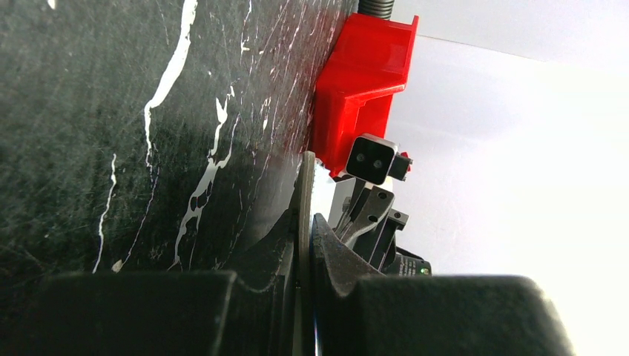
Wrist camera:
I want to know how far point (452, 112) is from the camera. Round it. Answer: 82 cm
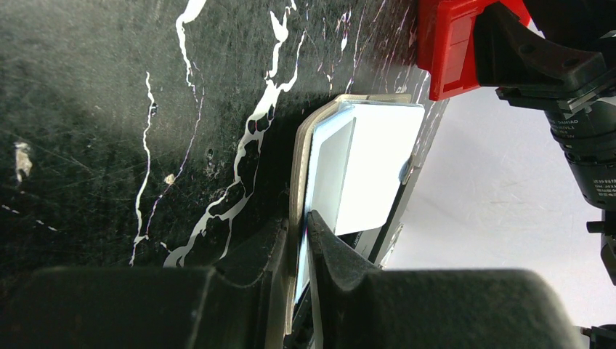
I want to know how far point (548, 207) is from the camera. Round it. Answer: 68 cm
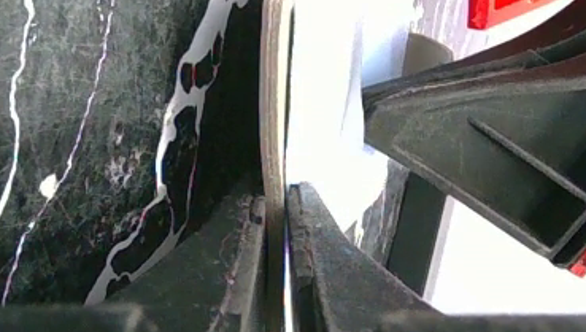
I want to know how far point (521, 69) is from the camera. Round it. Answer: 22 cm
